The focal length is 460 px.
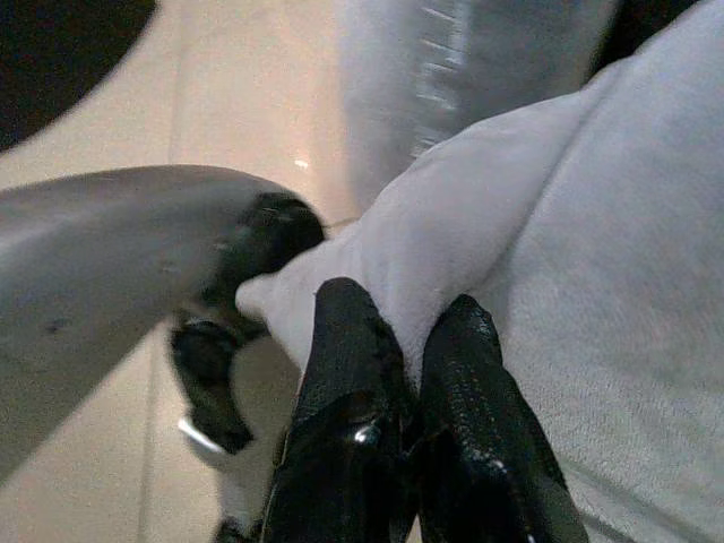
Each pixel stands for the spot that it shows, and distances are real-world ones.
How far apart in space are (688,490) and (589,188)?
0.066m

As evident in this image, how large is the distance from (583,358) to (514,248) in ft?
0.090

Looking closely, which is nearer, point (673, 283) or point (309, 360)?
point (309, 360)

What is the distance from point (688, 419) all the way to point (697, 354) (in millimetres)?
14

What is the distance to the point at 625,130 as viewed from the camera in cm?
9.7

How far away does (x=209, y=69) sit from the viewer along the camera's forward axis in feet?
2.904

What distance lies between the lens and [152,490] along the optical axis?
605mm

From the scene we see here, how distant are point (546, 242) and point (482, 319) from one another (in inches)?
1.46

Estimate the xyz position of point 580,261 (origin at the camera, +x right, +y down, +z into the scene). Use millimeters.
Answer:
(47, -1, 97)

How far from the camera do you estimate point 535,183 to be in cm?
10.1

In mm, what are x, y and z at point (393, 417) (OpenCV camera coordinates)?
(4, 21, 63)

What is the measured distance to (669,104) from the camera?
93 millimetres

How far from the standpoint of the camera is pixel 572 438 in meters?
0.098

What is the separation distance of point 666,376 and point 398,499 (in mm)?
68

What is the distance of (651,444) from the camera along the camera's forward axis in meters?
0.095

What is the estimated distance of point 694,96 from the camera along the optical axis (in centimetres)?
9.0

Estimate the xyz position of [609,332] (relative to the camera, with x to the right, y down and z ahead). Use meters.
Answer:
(0.052, 0.013, 0.095)

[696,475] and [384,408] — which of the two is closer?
[384,408]

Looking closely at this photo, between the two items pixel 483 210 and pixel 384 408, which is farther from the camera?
pixel 483 210

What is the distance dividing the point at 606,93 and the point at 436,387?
0.284 ft

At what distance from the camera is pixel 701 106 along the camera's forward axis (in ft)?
0.290
